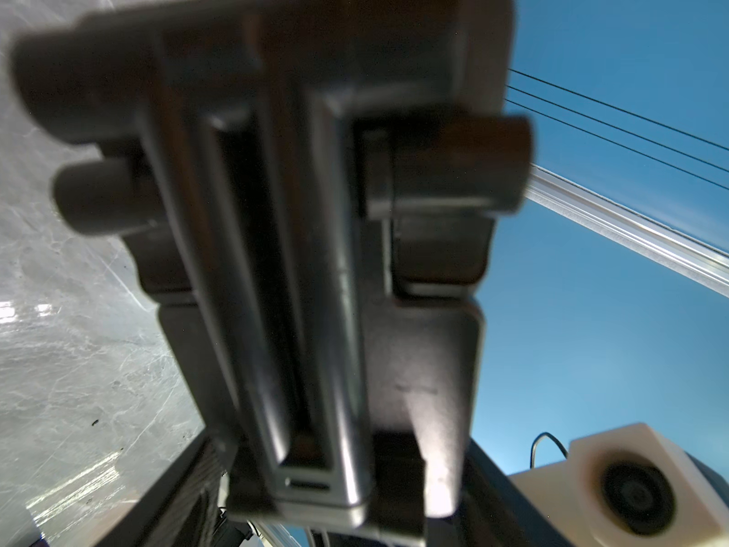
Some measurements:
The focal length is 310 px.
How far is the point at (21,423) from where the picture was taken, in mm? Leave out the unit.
176
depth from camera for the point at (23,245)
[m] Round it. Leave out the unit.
0.13
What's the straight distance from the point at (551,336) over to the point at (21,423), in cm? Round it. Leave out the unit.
74
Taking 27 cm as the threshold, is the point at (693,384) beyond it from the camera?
yes
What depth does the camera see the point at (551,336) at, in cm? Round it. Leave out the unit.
64
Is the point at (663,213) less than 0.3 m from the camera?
no
